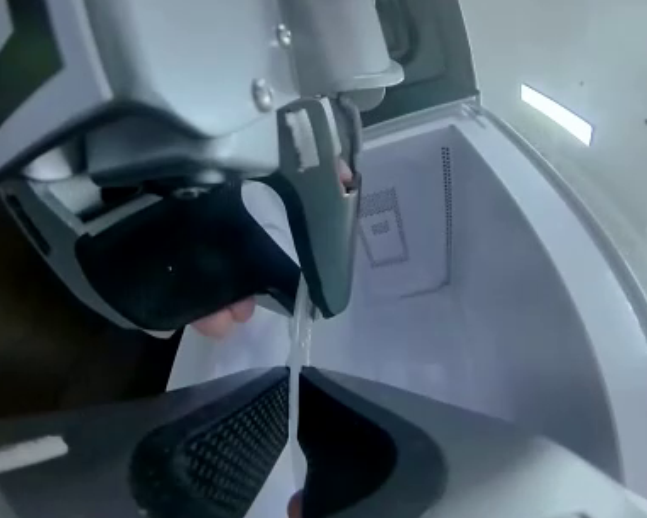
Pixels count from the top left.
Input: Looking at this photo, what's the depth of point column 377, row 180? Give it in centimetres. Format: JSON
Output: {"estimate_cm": 23.2}
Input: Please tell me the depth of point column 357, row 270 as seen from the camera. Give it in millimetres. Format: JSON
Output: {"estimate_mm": 368}
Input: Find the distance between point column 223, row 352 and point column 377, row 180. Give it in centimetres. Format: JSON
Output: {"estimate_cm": 19.2}
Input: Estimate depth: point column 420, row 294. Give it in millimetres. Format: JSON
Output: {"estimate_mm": 377}
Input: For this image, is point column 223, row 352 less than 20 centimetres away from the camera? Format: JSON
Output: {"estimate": true}
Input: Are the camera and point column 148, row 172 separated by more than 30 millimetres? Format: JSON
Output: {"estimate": true}
